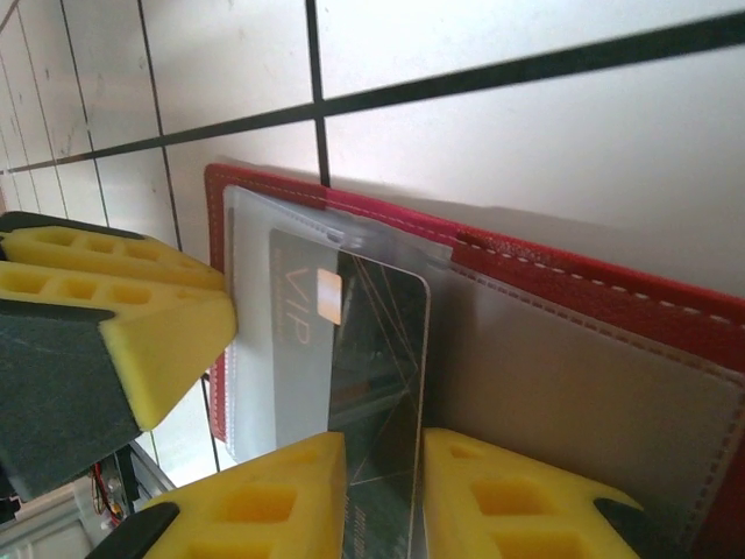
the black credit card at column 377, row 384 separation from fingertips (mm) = 15
